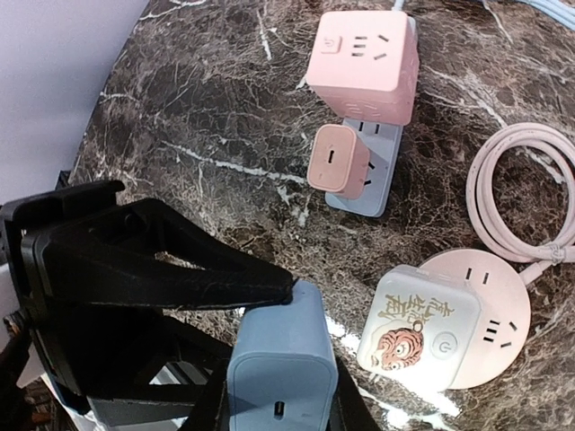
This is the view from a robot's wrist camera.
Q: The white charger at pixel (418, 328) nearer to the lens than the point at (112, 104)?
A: yep
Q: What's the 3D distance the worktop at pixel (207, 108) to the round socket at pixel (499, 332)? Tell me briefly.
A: The distance is about 35.6 centimetres.
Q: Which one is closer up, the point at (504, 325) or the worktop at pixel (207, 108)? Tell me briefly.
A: the point at (504, 325)
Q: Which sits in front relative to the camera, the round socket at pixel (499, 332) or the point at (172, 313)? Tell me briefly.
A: The round socket at pixel (499, 332) is in front.
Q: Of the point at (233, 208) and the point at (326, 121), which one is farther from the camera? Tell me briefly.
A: The farther one is the point at (233, 208).
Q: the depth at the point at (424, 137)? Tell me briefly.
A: About 22.2 centimetres.
